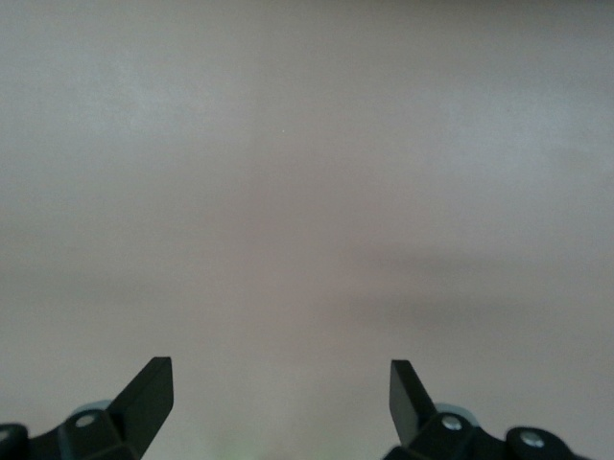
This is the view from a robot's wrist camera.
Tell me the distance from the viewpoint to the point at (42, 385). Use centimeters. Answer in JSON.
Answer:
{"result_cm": 63.0}
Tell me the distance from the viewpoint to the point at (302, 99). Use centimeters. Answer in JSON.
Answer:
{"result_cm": 55.2}
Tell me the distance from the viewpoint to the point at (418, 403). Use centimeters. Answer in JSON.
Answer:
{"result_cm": 11.5}
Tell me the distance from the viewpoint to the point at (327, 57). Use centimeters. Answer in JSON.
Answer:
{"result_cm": 54.2}
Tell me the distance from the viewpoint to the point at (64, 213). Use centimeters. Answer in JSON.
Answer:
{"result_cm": 57.3}
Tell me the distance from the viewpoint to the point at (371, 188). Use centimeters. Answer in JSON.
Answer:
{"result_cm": 58.4}
